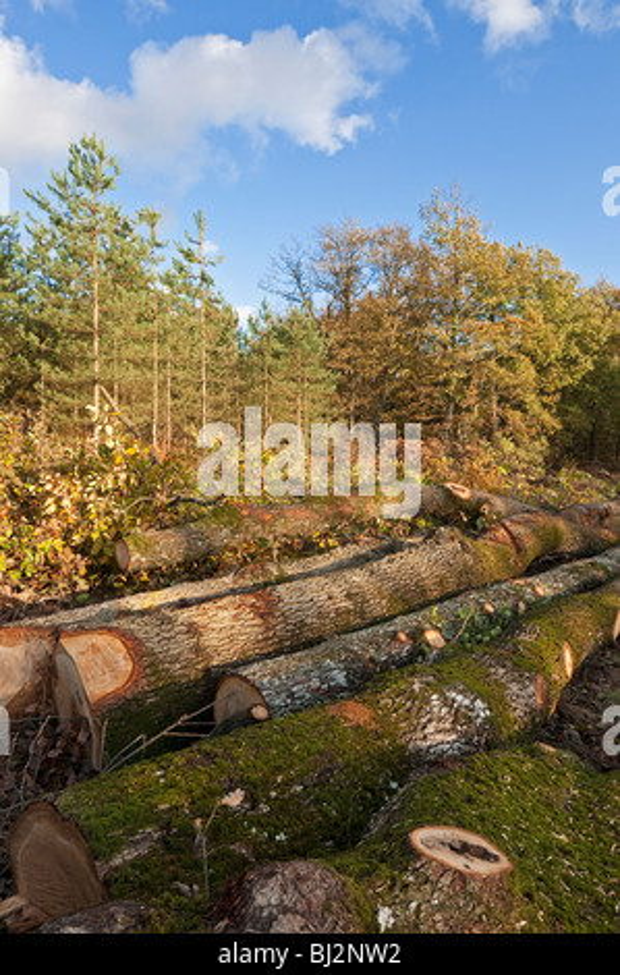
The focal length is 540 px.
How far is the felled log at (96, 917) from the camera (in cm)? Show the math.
Opposite edges: (44, 923), (149, 923)
Actual size ≈ 34.8 cm
Apparent size = 149 - 44 = 105 px
Distance = focal length * actual size / apparent size = 540 * 34.8 / 105 = 179.0 cm
